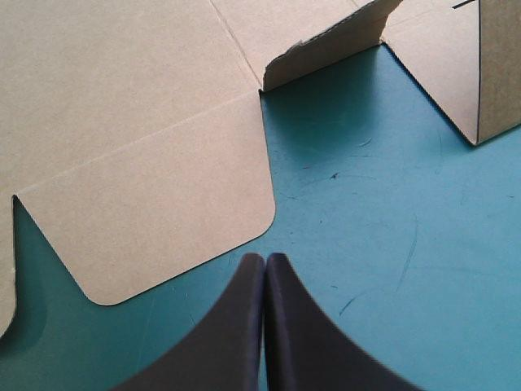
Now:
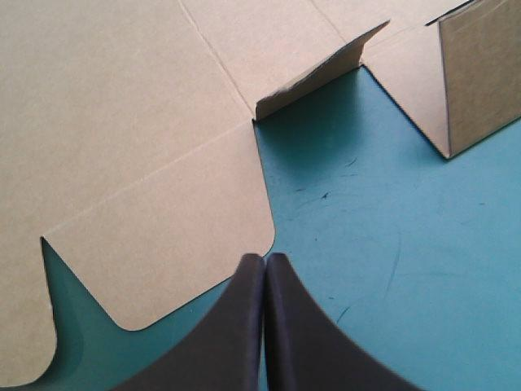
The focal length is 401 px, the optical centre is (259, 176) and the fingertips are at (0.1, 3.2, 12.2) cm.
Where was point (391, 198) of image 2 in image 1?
[408, 183]
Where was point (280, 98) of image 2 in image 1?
[292, 65]
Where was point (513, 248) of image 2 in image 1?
out of view
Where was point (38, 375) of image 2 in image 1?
out of view
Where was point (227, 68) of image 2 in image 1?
[236, 36]
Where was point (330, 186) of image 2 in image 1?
[341, 166]
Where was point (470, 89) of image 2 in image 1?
[505, 65]
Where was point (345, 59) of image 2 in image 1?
[364, 30]
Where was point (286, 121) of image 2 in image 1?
[296, 95]
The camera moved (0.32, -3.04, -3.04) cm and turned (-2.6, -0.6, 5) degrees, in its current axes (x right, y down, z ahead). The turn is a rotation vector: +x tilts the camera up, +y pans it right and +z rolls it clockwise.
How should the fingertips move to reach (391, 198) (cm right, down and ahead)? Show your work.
In image 1: (408, 183)
Lens distortion: small
Without the rotation = (408, 183) rotated by (2.6, 0.6, -5) degrees = (412, 152)
Disparity in y = 152 - 198 = -46 px
Pixels from centre = 152 - 176 = -24 px
Depth = (focal length * move down - pixels from centre * move ahead) / disparity = (401 * (-3.04) - (-24) * (-3.04)) / (-46) = (-1219.04 - 72.96) / (-46) = -1292 / (-46) = 28.1 cm
Right of the camera = (x - centre x) * depth / focal length = (391 - 259) * 28.1 / 401 = 9.2 cm
Down from the camera = (y - centre y) * depth / focal length = (198 - 176) * 28.1 / 401 = 1.5 cm
Offset = (right, down, depth) - fingertips = (9.2, 1.5, 28.1) - (0.1, 3.2, 12.2) = (9.1, -1.7, 15.9) cm
Between the fingers? no
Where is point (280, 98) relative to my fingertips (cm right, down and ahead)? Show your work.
In image 1: (292, 65)
Lens distortion: small
Without the rotation = (292, 65) rotated by (2.6, 0.6, -5) degrees = (286, 42)
Disparity in y = 42 - 98 = -56 px
Pixels from centre = 42 - 176 = -134 px
Depth = (focal length * move down - pixels from centre * move ahead) / disparity = (401 * (-3.04) - (-134) * (-3.04)) / (-56) = (-1219.04 - 407.36) / (-56) = -1626.4 / (-56) = 29.0 cm
Right of the camera = (x - centre x) * depth / focal length = (280 - 259) * 29.0 / 401 = 1.5 cm
Down from the camera = (y - centre y) * depth / focal length = (98 - 176) * 29.0 / 401 = -5.6 cm
Offset = (right, down, depth) - fingertips = (1.5, -5.6, 29.0) - (0.1, 3.2, 12.2) = (1.4, -8.8, 16.8) cm
Between the fingers? no
